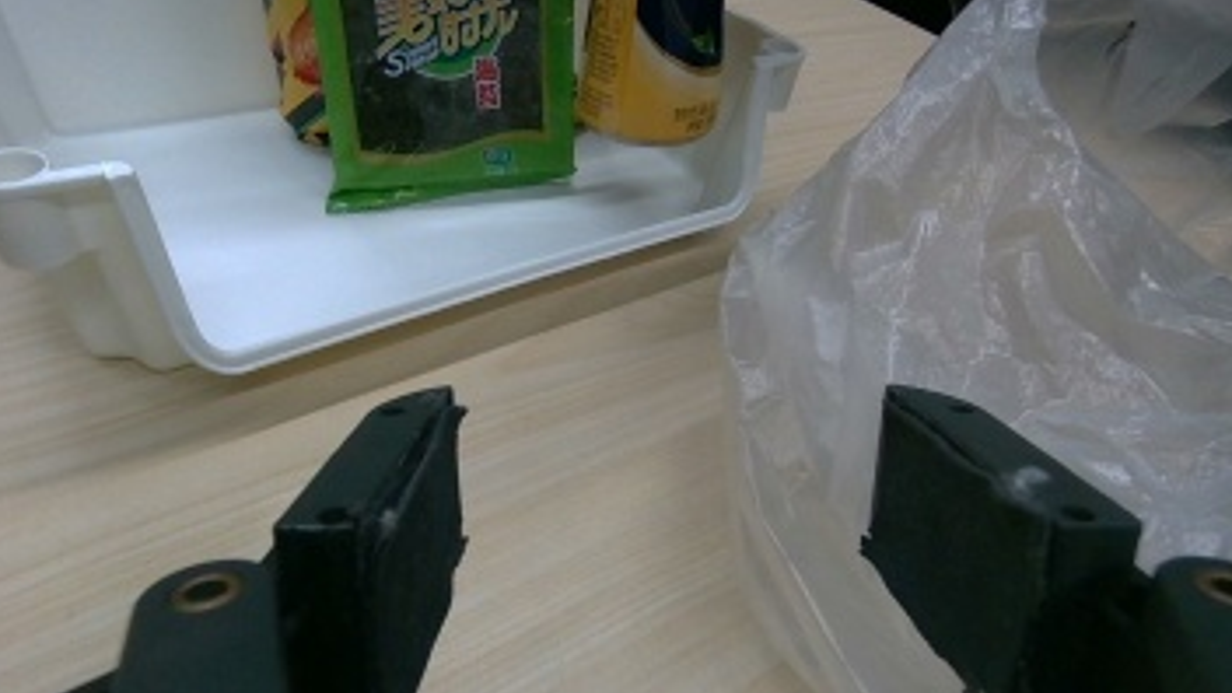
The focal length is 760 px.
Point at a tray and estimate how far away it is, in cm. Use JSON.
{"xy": [92, 211], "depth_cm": 19.0}
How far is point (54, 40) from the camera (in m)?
0.311
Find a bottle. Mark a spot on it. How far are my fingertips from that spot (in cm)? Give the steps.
Where the fingertips would meet: pixel (673, 436), depth ≈ 11.4 cm
Bottle: pixel (656, 50), depth ≈ 28.4 cm
Forward = object depth - fingertip depth = 28.4 - 11.4 = 17.0 cm
Right of the fingertips ≈ 0.8 cm
Down from the fingertips ≈ -13.3 cm
Distance = sqrt(forward^2 + right^2 + down^2) = sqrt(17.0^2 + 0.8^2 + (-13.3)^2) = 21.6 cm
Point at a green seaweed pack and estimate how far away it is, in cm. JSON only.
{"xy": [449, 71], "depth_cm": 30.8}
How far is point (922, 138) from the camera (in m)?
0.164
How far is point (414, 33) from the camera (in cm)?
29.4
